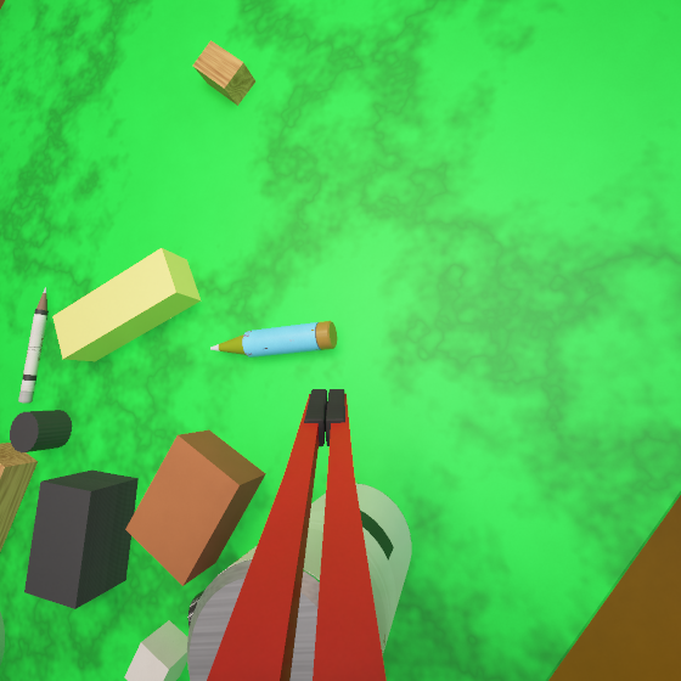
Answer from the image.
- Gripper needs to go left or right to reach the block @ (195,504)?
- Left.
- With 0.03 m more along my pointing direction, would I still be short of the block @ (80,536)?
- Yes.
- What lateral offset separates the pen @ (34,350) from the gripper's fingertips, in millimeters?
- Left: 261 mm.
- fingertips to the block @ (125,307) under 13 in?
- Yes.
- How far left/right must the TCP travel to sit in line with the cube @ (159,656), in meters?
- Left: 0.11 m.
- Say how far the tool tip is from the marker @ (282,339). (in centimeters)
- Roughly 10 cm.
